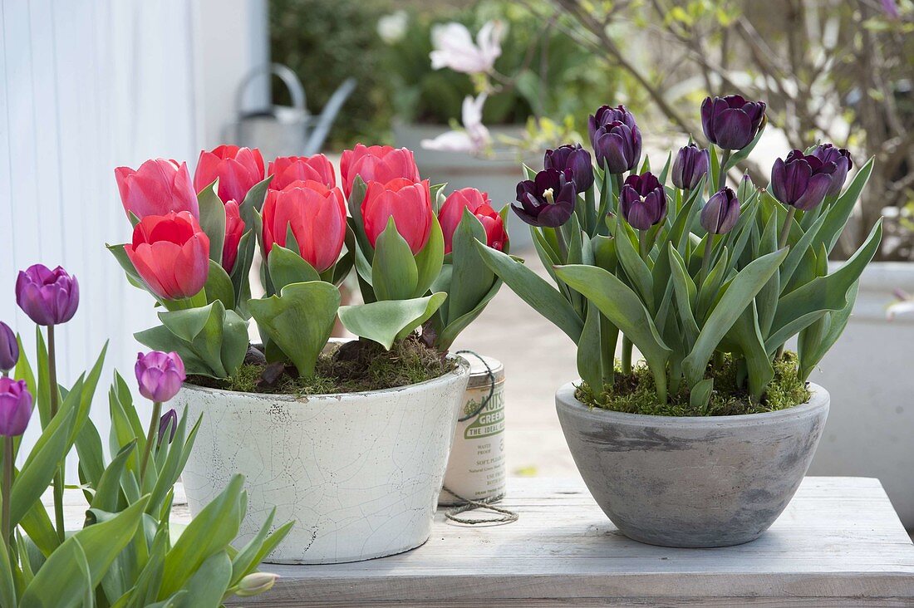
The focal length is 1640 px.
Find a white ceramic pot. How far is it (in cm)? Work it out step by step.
Location: (329, 463)
Opposite edges: (189, 463), (444, 466)
Size in the image = sqrt((444 - 189)^2 + (466 - 463)^2) = 255 px
Real size: about 20.5 cm
Distance from the camera = focal length * real size / size in the image = 1640 * 20.5 / 255 = 131.8 cm
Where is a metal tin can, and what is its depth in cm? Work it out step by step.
Location: (478, 437)
Opposite edges: (471, 499), (489, 356)
Size in the image = sqrt((489 - 471)^2 + (499 - 356)^2) = 144 px
Real size: about 13.3 cm
Distance from the camera = focal length * real size / size in the image = 1640 * 13.3 / 144 = 151.5 cm
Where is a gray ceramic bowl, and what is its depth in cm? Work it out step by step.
Location: (693, 468)
Opposite edges: (577, 466), (806, 468)
Size in the image = sqrt((806 - 577)^2 + (468 - 466)^2) = 229 px
Real size: about 18.6 cm
Distance from the camera = focal length * real size / size in the image = 1640 * 18.6 / 229 = 133.2 cm
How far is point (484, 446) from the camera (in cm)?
152.0
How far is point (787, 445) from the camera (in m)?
1.33
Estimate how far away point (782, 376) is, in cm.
137.8
